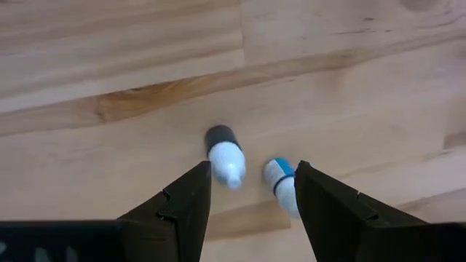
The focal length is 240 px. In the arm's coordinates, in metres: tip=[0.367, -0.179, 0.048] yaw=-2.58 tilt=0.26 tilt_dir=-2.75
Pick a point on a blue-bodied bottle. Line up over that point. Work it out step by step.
Blue-bodied bottle: at (281, 181)
Spot straight below the gripper: (238, 145)
Gap right in the image ≈ 0.022 m
Gap up in the image ≈ -0.018 m
Image right, in the arm's axes = (cos(yaw), sin(yaw)) = (cos(-2.58), sin(-2.58)) = (-0.846, -0.533)
Image up, in the arm's axes = (-sin(yaw), cos(yaw)) = (0.533, -0.846)
Move = gap right · image right + gap up · image up = 0.022 · (-0.846, -0.533) + (-0.018) · (0.533, -0.846) = (-0.028, 0.004) m
New position = tip + move = (0.367, -0.179) + (-0.028, 0.004) = (0.339, -0.175) m
Length of the move = √((-0.028)² + 0.004²) = 0.028 m
Lined up before the move (within 0.02 m)? 0.028 ≥ 0.02, so no
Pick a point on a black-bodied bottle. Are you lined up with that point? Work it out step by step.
Black-bodied bottle: at (223, 151)
Spot straight below the gripper: (238, 145)
Gap right in the image ≈ -0.014 m
Gap up in the image ≈ 0.009 m (measured parallel to the ground, though from here the point appears below the landing spot)
Image right, in the arm's axes = (cos(yaw), sin(yaw)) = (cos(-2.58), sin(-2.58)) = (-0.846, -0.533)
Image up, in the arm's axes = (-sin(yaw), cos(yaw)) = (0.533, -0.846)
Move = gap right · image right + gap up · image up = -0.014 · (-0.846, -0.533) + 0.009 · (0.533, -0.846) = (0.017, 0.000) m
New position = tip + move = (0.367, -0.179) + (0.017, 0.000) = (0.384, -0.179) m
Length of the move = √(0.017² + 0.000²) = 0.017 m
Lined up (within 0.02 m)? 0.017 < 0.02, so yes
